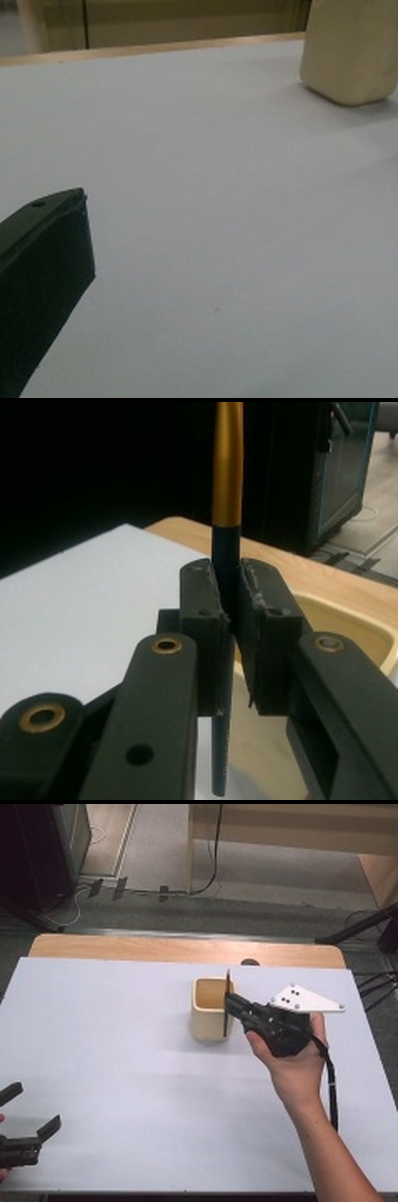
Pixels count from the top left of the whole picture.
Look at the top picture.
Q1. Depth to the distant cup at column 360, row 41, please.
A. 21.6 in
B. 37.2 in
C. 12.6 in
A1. C

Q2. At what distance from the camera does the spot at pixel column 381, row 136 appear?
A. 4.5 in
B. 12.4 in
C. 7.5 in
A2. B

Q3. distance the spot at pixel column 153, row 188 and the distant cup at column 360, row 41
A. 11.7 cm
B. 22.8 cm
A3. B

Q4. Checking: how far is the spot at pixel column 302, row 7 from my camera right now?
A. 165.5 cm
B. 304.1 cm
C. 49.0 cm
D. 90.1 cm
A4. A

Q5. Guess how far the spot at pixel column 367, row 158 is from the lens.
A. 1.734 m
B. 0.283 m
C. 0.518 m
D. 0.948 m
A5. B

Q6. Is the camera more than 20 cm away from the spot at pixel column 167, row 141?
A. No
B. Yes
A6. B

